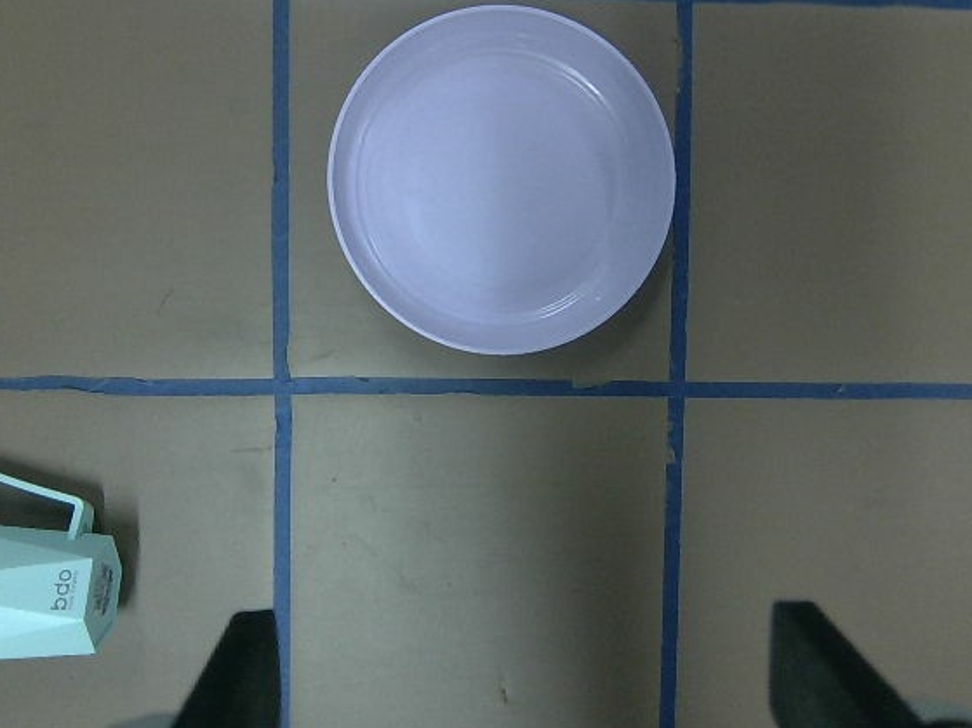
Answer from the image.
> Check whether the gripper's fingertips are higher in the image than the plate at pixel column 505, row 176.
No.
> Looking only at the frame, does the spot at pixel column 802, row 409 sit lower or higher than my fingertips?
Higher.
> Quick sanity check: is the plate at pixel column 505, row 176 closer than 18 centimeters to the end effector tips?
No.
